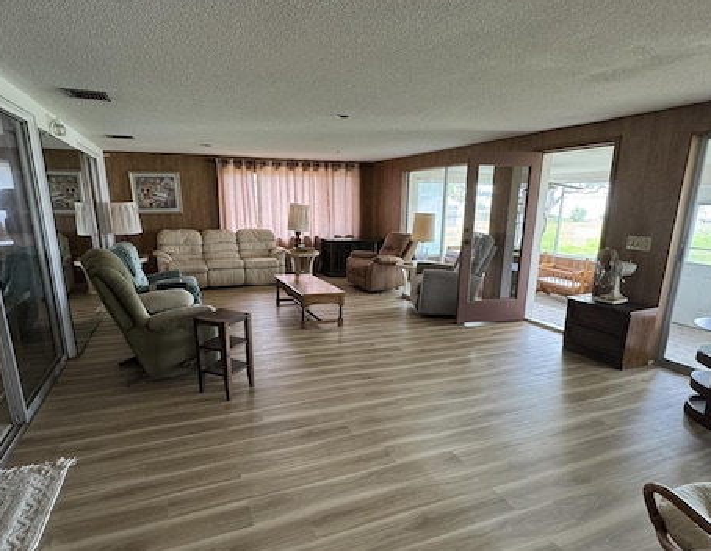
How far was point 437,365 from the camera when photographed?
12.0 feet

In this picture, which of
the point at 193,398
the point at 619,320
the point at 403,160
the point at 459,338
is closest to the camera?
the point at 193,398

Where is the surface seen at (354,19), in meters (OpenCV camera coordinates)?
(0.00, -1.17, 1.96)

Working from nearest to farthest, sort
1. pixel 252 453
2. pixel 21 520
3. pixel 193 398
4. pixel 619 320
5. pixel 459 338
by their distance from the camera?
pixel 21 520 < pixel 252 453 < pixel 193 398 < pixel 619 320 < pixel 459 338

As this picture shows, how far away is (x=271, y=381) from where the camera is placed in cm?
325

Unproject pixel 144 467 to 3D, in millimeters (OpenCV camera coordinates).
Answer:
(-1156, 1064, 2126)

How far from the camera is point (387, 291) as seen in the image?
679cm

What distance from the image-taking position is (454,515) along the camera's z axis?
5.96 ft

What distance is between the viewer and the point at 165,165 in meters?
7.34

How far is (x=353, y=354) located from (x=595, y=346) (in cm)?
233

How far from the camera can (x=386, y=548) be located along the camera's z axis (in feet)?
5.31

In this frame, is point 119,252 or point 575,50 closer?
point 575,50

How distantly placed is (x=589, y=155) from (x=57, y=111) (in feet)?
20.9

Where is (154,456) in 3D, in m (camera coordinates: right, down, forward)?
(-1.15, 1.05, 2.22)

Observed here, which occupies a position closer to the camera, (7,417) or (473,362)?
(7,417)

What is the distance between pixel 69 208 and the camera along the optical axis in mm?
6530

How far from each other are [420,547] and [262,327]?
11.1ft

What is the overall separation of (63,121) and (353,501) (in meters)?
4.79

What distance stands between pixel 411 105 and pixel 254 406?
2.82 m

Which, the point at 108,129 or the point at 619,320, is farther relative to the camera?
the point at 108,129

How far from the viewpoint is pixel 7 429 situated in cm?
244

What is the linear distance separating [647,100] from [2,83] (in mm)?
4838

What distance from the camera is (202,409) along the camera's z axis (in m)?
2.78
